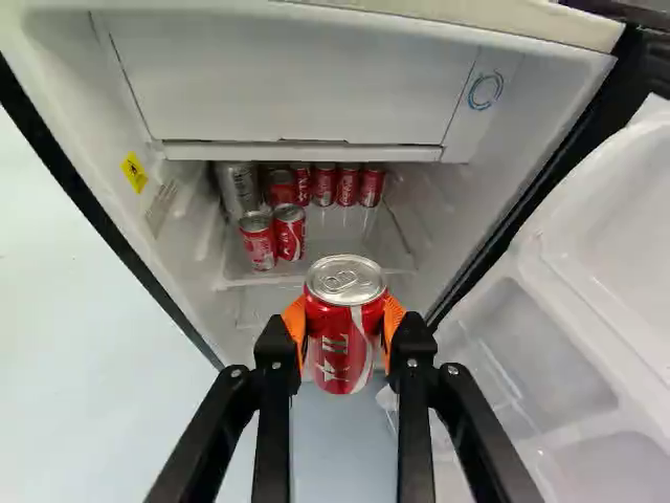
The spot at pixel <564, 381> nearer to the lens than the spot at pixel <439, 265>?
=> Yes.
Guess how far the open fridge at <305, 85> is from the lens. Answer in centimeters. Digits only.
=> 24.0
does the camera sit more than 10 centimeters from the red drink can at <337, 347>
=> Yes.
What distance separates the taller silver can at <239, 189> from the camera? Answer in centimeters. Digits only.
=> 46.1
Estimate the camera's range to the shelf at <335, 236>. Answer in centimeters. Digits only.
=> 72.7
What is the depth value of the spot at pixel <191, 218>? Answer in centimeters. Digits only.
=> 36.8
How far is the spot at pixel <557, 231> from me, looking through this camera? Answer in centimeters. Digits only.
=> 22.4
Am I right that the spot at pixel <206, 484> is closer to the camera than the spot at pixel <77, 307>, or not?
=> Yes.
